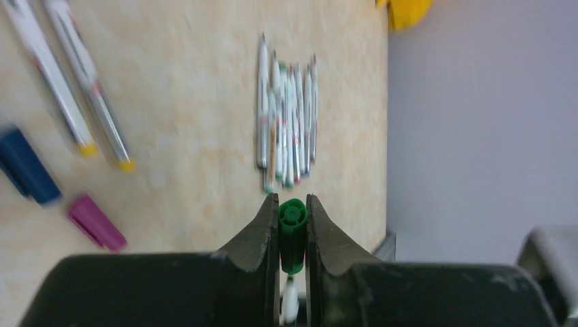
The magenta cap at column 87, row 216 — how long is it?
4.0cm.
How wide should I open the fingers to get around the magenta cap at column 87, row 216?
1.5cm.
Say which is nearer to the lens: the magenta cap at column 87, row 216 or the blue cap at column 20, row 165.
The blue cap.
